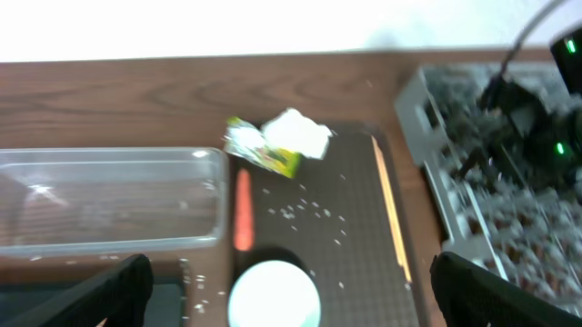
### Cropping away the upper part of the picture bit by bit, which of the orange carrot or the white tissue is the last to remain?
the orange carrot

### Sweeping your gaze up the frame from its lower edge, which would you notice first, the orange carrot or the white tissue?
the orange carrot

